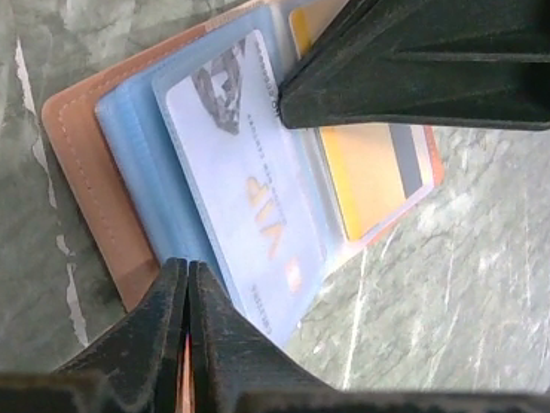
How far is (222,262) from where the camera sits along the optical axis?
0.163 m

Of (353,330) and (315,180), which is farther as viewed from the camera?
(353,330)

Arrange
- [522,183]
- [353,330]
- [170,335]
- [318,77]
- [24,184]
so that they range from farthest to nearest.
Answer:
[522,183]
[353,330]
[318,77]
[24,184]
[170,335]

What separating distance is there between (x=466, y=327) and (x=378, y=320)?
0.284 ft

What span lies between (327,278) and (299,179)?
0.053 metres

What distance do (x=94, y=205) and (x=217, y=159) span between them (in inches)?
1.43

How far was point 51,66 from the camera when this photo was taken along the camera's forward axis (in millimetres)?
137

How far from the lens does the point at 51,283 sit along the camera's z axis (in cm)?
14.5

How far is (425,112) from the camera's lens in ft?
0.596

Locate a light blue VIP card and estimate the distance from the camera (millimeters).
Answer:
(254, 183), 175 millimeters

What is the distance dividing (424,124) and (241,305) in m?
0.078

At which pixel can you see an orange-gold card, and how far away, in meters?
(373,159), 0.223 meters

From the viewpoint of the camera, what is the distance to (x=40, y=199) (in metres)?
0.140

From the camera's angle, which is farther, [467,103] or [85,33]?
[467,103]

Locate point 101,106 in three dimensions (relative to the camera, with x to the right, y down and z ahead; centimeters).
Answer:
(-4.2, -2.5, 13.8)

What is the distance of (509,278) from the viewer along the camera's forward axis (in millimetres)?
357

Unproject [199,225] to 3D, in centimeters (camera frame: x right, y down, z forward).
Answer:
(-2.1, 0.5, 15.8)

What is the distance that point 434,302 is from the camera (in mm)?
295

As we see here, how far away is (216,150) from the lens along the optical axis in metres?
0.160
